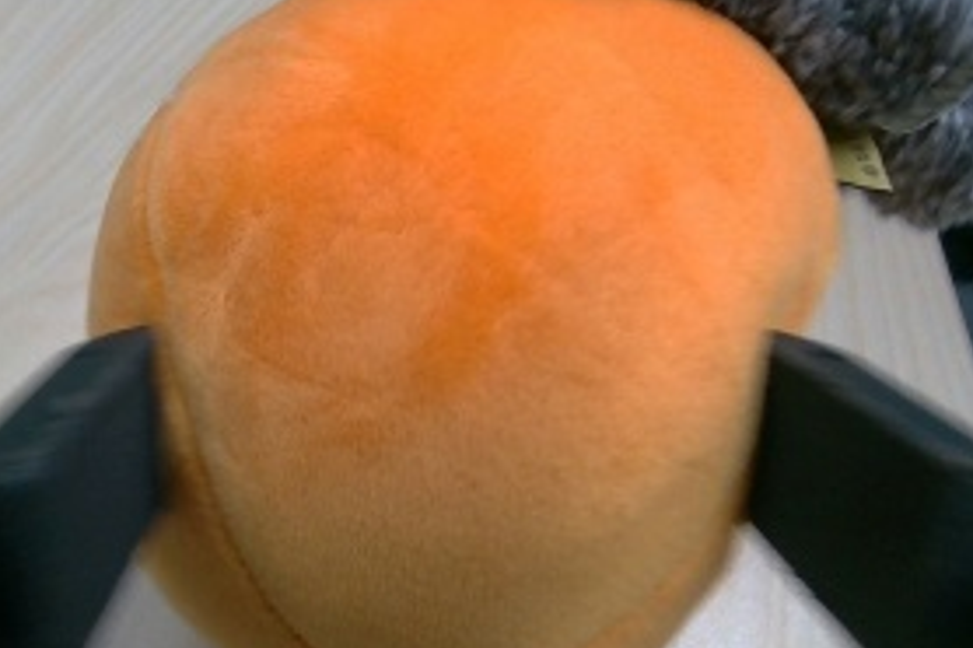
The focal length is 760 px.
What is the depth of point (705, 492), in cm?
7.8
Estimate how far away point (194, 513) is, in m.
0.08
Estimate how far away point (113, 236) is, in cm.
9.1
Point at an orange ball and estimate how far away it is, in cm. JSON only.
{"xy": [460, 302], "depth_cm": 7.6}
